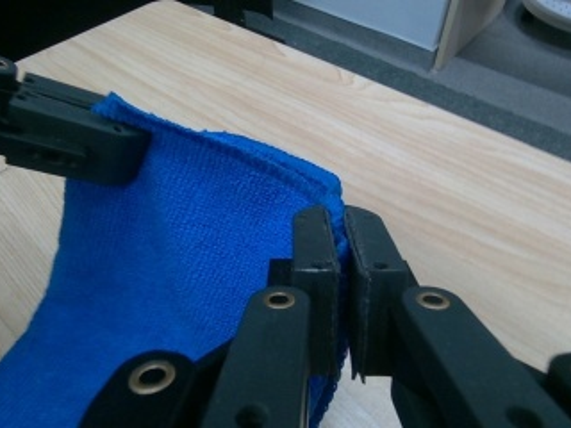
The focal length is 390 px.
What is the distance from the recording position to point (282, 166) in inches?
4.74

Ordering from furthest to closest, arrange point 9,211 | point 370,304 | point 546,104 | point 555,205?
point 546,104 > point 9,211 > point 555,205 > point 370,304

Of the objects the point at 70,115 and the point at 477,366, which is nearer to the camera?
the point at 477,366

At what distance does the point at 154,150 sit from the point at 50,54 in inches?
14.76

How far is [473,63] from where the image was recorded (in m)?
1.386

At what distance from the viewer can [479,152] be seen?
0.301 m

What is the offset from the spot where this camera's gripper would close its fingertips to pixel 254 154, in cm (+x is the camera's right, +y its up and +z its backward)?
(-2.3, 2.5, -1.1)

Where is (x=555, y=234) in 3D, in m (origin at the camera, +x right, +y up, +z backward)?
(0.181, -0.014, -0.250)

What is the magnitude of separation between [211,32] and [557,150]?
3.583 ft

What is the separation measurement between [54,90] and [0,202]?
0.211m

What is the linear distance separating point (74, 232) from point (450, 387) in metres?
0.151

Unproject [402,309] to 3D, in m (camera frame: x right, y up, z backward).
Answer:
(0.020, -0.016, -0.066)

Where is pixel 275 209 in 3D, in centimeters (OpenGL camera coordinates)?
(-0.3, 0.1, -12.4)

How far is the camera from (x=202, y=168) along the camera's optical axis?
139mm

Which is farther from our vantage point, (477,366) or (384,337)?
(384,337)

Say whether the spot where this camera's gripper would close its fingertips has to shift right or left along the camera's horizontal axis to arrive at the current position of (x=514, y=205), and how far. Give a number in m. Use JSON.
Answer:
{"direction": "right", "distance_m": 0.149}

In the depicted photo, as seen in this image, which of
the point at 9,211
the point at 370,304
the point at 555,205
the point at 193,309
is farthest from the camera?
the point at 9,211

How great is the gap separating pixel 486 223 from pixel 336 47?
4.591 feet

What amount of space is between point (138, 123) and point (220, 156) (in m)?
0.030

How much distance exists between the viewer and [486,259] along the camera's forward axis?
241mm

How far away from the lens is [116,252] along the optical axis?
0.156 metres

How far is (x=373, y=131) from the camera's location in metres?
0.322

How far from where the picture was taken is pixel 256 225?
130 mm

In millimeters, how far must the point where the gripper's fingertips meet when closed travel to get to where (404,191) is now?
184

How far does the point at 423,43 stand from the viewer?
4.420 feet

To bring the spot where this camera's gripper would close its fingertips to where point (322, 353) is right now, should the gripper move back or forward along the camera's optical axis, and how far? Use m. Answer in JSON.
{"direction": "back", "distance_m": 0.038}

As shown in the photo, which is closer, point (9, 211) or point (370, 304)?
point (370, 304)
